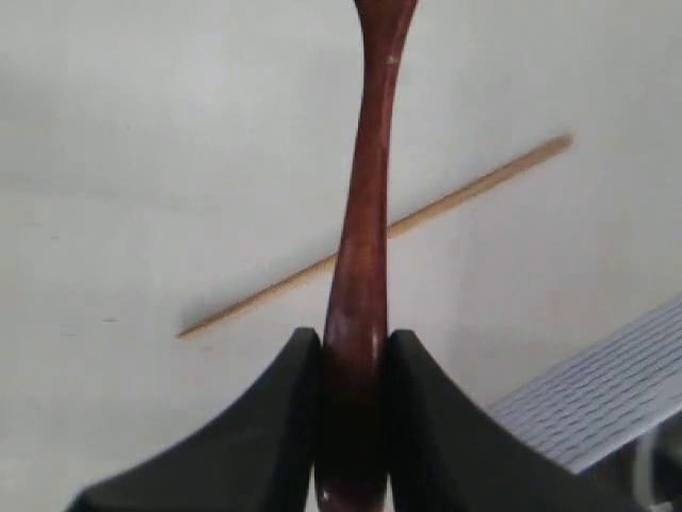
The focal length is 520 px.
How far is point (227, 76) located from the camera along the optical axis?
286 millimetres

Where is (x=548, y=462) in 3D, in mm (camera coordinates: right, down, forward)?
(27, 29, 69)

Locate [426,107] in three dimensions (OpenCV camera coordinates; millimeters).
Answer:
(48, -72, 296)

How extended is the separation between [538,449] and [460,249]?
110 millimetres

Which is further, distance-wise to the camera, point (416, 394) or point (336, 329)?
point (336, 329)

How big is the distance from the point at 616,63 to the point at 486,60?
7.6cm

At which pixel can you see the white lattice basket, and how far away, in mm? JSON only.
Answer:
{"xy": [607, 401], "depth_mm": 261}

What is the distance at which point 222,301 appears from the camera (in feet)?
0.962

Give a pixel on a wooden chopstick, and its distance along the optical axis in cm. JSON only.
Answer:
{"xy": [448, 208], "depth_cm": 30.1}

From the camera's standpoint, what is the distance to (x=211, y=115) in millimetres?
287

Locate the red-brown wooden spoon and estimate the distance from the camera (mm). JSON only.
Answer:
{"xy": [368, 213], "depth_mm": 113}

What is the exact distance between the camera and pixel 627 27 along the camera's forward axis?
301 mm

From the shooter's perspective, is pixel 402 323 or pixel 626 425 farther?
pixel 402 323

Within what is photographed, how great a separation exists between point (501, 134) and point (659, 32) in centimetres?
10.8

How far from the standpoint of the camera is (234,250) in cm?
29.2

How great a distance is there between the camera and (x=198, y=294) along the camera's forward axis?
0.292 metres

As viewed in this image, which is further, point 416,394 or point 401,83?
point 401,83

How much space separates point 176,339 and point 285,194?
0.329ft

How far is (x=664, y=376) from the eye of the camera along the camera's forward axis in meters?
0.256

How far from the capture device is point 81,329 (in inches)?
11.29
